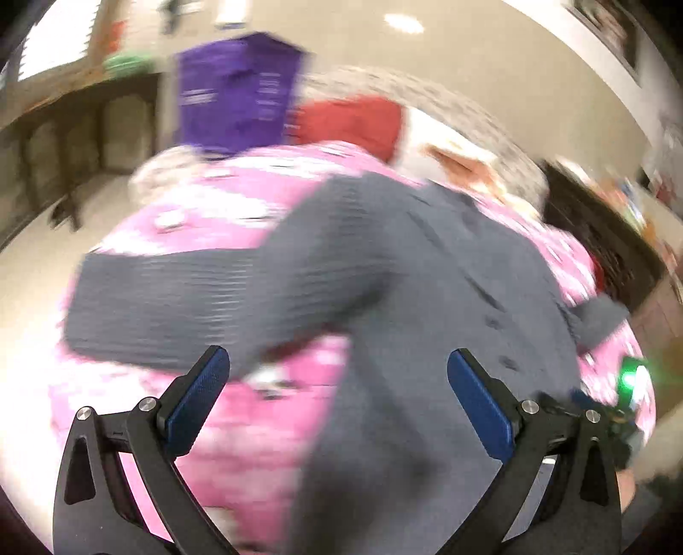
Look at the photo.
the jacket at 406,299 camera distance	28 cm
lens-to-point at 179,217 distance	29 cm
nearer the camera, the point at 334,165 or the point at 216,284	the point at 216,284
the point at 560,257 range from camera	49 cm
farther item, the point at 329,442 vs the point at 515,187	the point at 515,187
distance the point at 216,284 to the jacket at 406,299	20 cm
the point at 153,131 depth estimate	130 cm
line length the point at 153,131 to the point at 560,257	228 cm
